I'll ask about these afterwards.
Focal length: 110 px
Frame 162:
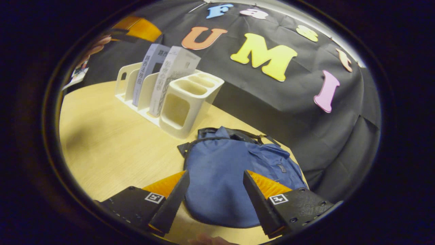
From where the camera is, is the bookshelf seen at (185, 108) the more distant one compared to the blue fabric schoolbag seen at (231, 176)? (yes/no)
Yes.
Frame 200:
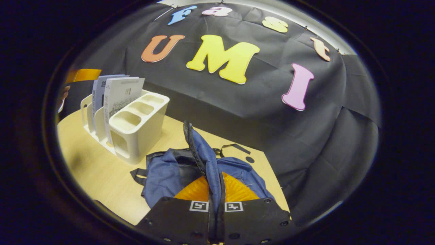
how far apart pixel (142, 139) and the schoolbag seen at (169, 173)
5.3 in
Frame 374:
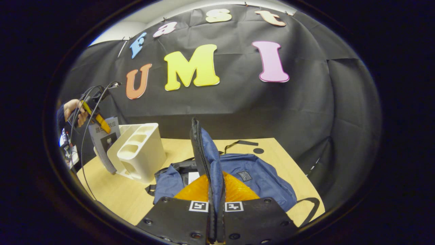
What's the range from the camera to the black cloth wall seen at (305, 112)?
About 18.7 in from the camera.
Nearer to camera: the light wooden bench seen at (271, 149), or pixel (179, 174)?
Closer: pixel (179, 174)
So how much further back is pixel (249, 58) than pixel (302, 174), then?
My estimate is 5.9 in.
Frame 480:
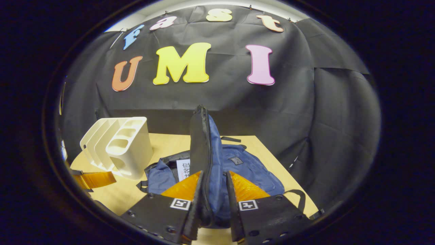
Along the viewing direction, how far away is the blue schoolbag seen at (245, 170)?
Depth: 13.0 in.
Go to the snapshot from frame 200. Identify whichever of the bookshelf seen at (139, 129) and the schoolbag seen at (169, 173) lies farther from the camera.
That would be the schoolbag.
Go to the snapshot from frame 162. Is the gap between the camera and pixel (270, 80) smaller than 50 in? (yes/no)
Yes.
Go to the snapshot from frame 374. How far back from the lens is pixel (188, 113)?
Roughly 24.8 in from the viewpoint.
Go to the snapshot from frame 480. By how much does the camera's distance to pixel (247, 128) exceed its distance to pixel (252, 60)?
Just about 8.2 in.
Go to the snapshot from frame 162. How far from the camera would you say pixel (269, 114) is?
Depth: 23.3 in.
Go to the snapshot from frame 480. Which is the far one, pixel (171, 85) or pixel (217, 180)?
Pixel (171, 85) lies farther out.
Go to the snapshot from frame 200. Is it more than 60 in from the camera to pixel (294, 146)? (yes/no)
No.
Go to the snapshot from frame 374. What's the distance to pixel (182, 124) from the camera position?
I'd say 26.1 in.
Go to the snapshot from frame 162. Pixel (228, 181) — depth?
7.5 in from the camera.
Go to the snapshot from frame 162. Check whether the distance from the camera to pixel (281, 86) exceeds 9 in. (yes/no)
Yes.
